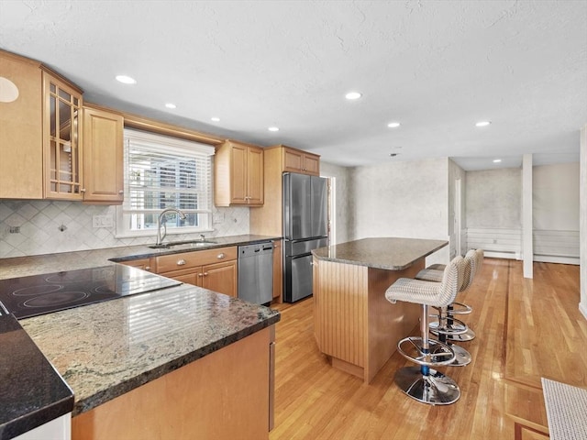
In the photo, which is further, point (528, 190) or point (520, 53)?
point (528, 190)

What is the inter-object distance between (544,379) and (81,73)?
12.9 feet

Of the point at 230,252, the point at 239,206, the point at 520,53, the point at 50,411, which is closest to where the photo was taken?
the point at 50,411

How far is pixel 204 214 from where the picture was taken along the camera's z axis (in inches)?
149

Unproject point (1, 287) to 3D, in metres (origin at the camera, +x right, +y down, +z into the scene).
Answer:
(-1.41, 0.33, 1.38)

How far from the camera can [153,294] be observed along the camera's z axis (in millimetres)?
1217

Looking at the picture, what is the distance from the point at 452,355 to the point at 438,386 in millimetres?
259

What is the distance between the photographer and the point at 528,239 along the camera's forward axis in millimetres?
5086

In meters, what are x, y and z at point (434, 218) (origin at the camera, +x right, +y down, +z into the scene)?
(2.65, -0.03, 5.37)

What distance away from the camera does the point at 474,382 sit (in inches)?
82.1

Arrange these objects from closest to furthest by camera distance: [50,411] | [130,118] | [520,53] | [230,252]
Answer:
[50,411] < [520,53] < [130,118] < [230,252]

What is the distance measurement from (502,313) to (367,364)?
2401 millimetres

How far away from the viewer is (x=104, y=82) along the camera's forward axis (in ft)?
7.11

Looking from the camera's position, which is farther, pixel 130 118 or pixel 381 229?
pixel 381 229

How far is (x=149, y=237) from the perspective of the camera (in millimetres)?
3182

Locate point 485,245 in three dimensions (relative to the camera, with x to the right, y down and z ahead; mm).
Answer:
(4892, 642, 7254)

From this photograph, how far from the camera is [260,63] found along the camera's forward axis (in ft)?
6.27

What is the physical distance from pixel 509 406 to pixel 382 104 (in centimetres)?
248

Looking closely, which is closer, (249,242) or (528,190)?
(249,242)

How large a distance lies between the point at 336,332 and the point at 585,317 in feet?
10.3

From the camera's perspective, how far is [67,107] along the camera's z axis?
2.14m

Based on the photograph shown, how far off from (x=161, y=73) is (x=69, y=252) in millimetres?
1775

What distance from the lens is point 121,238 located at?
2.96 meters
